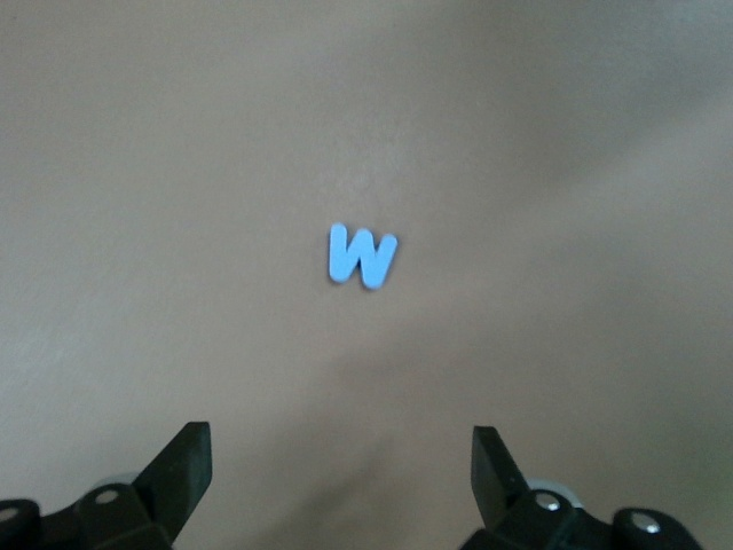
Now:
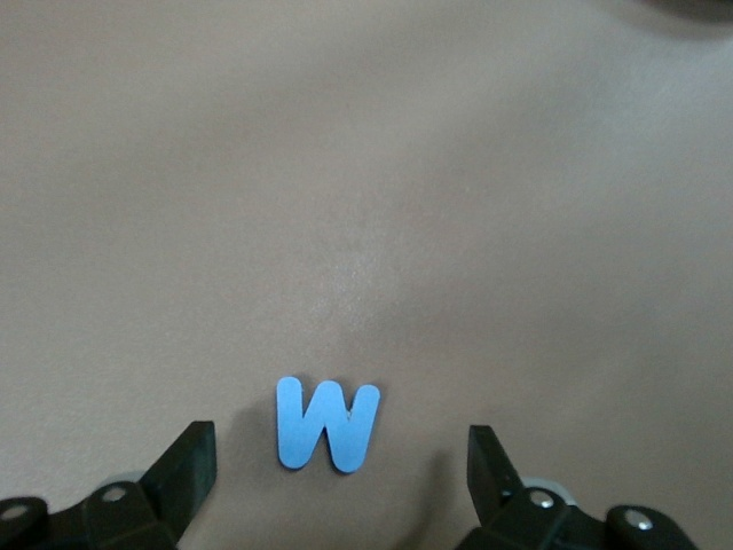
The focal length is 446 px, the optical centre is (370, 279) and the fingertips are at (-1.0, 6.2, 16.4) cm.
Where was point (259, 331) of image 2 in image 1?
[318, 193]
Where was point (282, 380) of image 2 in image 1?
[334, 226]
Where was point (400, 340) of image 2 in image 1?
[414, 209]
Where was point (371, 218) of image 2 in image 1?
[404, 120]
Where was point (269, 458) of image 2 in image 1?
[322, 276]
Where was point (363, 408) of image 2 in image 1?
[385, 250]
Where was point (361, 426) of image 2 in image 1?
[383, 261]
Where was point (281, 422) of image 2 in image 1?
[331, 252]
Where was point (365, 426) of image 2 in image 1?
[386, 262]
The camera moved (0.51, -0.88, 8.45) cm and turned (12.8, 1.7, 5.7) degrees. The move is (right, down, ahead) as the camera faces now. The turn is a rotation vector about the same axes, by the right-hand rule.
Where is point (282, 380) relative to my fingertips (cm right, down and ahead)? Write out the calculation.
In image 1: (334, 226)
Lens distortion: small
With the camera's turn undone = (334, 226) rotated by (-12.8, -1.7, -5.7) degrees = (321, 330)
Parallax in y = 330 - 380 = -50 px
Pixels from centre = 330 - 279 = 51 px
Depth = (focal length · move down - pixels from centre · move ahead) / parallax = (446 · (-0.88) - 51 · 8.45) / (-50) = (-392.48 - 430.95) / (-50) = -823.43 / (-50) = 16.5 cm
Right of the camera = (x - centre x) · depth / focal length = (282 - 370) · 16.5 / 446 = -3.3 cm
Down from the camera = (y - centre y) · depth / focal length = (380 - 279) · 16.5 / 446 = 3.7 cm
Offset = (right, down, depth) - fingertips = (-3.3, 3.7, 16.5) - (-1.0, 6.2, 16.4) = (-2.3, -2.5, 0.1) cm
Would closing now pinch that exact spot? no
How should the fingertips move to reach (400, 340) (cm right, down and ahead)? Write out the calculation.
In image 1: (414, 209)
Lens distortion: small
With the camera's turn undone = (414, 209) rotated by (-12.8, -1.7, -5.7) degrees = (398, 306)
Parallax in y = 306 - 340 = -34 px
Pixels from centre = 306 - 279 = 27 px
Depth = (focal length · move down - pixels from centre · move ahead) / parallax = (446 · (-0.88) - 27 · 8.45) / (-34) = (-392.48 - 228.15) / (-34) = -620.63 / (-34) = 18.3 cm
Right of the camera = (x - centre x) · depth / focal length = (400 - 370) · 18.3 / 446 = 1.2 cm
Down from the camera = (y - centre y) · depth / focal length = (340 - 279) · 18.3 / 446 = 2.5 cm
Offset = (right, down, depth) - fingertips = (1.2, 2.5, 18.3) - (-1.0, 6.2, 16.4) = (2.2, -3.7, 1.9) cm
Would closing now pinch that exact spot? no
